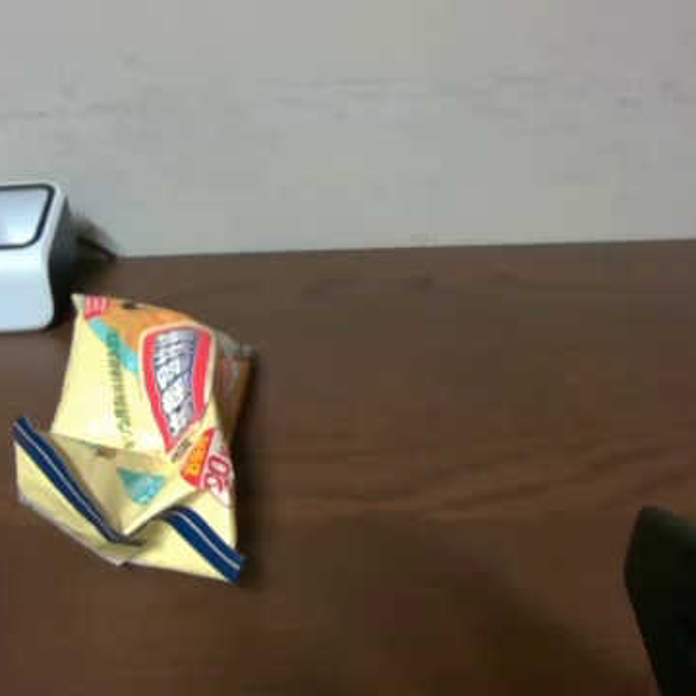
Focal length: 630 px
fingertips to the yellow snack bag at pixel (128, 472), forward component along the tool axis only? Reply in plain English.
The approach depth from the fingertips to the yellow snack bag at pixel (128, 472) is about 16.5 centimeters.
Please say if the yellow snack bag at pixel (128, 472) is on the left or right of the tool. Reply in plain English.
With the gripper as reference, the yellow snack bag at pixel (128, 472) sits to the left.
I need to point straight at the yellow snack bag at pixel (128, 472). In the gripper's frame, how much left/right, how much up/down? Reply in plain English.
The sideways and vertical offset from the gripper's axis to the yellow snack bag at pixel (128, 472) is 7.8 centimeters to the left and 10.1 centimeters down.
